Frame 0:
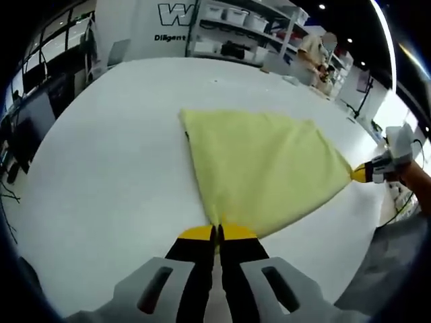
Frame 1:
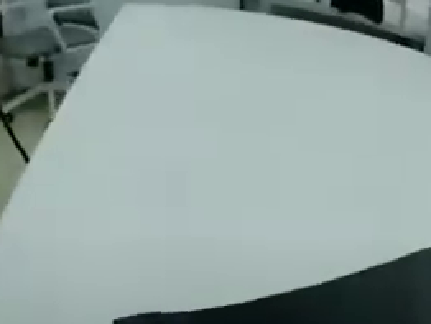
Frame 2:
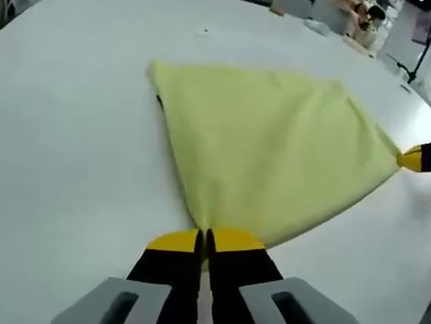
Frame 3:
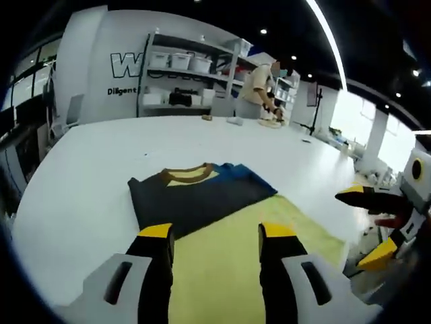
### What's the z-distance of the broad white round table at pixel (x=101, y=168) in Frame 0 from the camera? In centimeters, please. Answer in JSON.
{"answer_cm": 13.6}

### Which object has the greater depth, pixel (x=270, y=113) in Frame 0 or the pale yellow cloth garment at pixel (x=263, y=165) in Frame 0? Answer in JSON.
{"answer": "pixel (x=270, y=113) in Frame 0"}

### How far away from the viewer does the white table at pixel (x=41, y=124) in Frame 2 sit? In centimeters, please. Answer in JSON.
{"answer_cm": 14.5}

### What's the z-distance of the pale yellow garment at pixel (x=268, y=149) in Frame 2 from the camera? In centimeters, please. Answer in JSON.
{"answer_cm": 17.5}

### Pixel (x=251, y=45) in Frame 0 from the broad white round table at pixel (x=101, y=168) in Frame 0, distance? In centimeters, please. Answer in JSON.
{"answer_cm": 312.8}

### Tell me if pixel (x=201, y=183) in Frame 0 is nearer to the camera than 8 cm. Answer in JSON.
{"answer": false}

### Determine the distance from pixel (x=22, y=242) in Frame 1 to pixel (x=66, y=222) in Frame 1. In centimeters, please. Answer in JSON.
{"answer_cm": 2.8}

